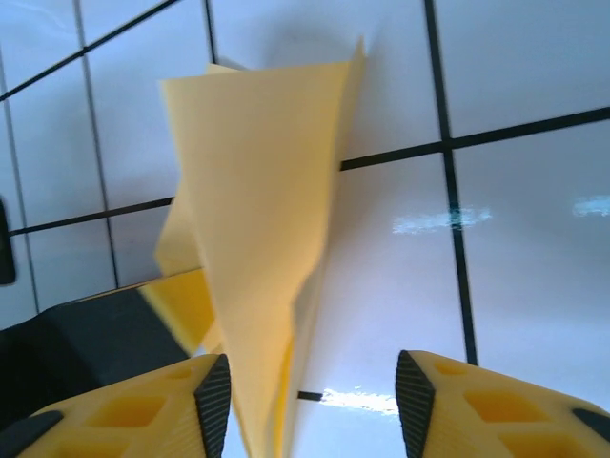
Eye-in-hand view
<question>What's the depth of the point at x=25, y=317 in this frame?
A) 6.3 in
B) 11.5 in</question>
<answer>B</answer>
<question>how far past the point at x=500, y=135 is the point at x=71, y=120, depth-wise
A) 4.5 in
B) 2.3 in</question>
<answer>A</answer>
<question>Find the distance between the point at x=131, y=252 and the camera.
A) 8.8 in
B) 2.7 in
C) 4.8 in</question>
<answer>A</answer>
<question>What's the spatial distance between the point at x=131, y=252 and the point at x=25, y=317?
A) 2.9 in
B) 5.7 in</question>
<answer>B</answer>
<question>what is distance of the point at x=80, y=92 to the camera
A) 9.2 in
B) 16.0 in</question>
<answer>A</answer>
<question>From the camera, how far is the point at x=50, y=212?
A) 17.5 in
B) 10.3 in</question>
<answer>B</answer>
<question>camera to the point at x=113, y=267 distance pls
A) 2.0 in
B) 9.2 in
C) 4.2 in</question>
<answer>B</answer>
